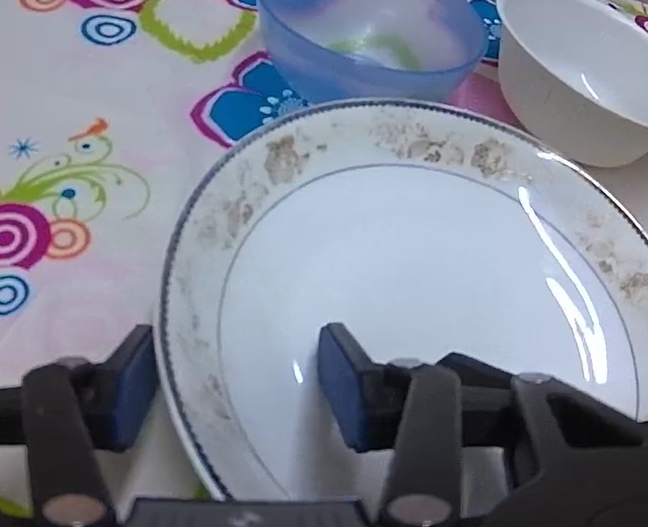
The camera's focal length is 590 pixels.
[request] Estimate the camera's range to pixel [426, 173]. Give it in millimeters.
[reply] 206
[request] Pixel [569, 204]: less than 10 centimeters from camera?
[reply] no
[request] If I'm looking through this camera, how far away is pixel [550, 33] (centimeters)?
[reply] 28.2
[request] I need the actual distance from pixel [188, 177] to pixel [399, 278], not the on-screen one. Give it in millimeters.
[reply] 83
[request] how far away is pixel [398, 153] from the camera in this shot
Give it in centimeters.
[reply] 20.4
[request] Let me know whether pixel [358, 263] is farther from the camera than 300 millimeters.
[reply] no
